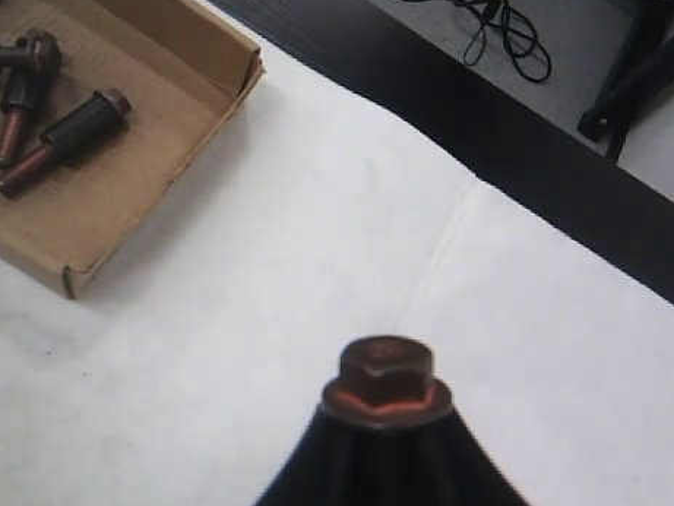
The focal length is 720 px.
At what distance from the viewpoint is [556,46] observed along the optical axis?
5.122 feet

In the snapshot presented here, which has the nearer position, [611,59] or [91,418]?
[91,418]

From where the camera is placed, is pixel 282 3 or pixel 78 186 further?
pixel 282 3

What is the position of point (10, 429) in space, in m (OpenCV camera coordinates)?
(-0.137, 0.075, 0.315)

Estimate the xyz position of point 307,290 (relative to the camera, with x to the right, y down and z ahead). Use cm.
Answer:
(-1.5, 1.9, 37.5)

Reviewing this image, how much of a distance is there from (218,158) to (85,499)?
0.18 meters

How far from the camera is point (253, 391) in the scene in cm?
34.9

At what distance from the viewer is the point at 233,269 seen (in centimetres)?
36.8

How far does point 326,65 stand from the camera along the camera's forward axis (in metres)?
0.43

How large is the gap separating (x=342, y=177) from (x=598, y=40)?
55.58 inches

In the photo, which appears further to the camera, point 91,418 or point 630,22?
point 630,22

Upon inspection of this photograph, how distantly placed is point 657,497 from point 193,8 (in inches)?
14.17

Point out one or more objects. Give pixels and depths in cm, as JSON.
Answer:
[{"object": "bolt", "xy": [385, 372], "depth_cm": 10.8}]

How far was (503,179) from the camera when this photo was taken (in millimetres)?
439

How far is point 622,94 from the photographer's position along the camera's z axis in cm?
142.3

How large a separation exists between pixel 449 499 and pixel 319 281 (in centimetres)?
29.5

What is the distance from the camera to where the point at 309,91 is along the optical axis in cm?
41.9

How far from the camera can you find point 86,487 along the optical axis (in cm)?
31.5
